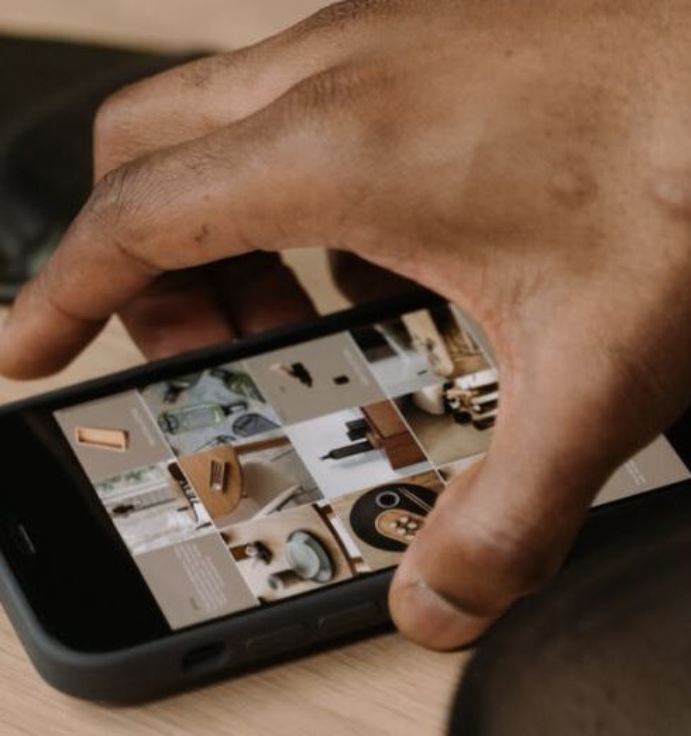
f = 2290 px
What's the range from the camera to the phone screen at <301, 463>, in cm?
39

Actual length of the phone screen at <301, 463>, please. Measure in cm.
10

